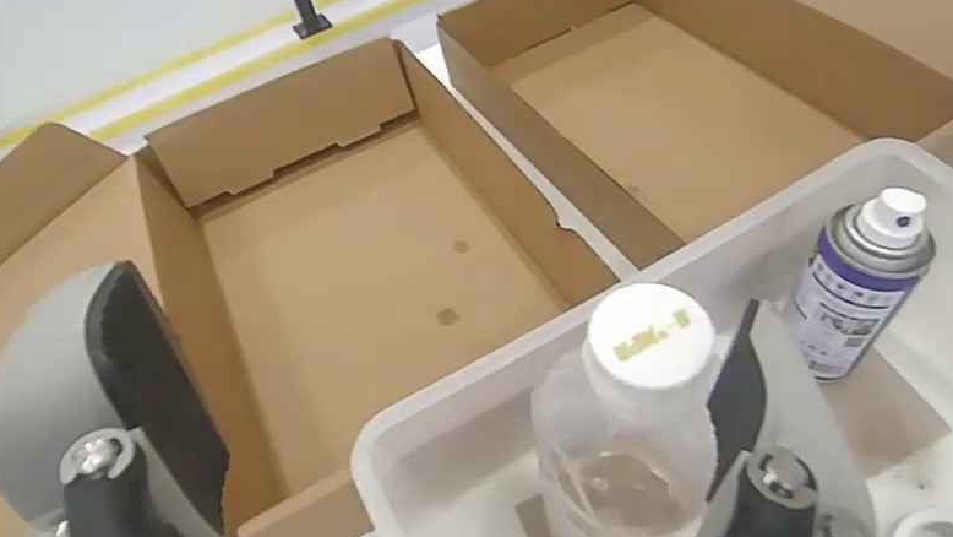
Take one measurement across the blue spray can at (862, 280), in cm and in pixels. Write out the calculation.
Physical span ≈ 4.4 cm
Edge pixels: (815, 246), (900, 308)
Apparent span = √((900 - 815)² + (308 - 246)²) = 105 px
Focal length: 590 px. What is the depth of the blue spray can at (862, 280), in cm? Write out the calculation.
Distance = focal length · physical span / apparent span = 590 · 4.4 / 105 = 24.7 cm
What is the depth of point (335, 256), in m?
0.422
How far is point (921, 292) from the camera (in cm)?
29.6
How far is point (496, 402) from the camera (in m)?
0.263
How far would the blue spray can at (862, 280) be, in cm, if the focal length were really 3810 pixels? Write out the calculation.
Distance = focal length · physical span / apparent span = 3810 · 4.4 / 105 = 159.7 cm
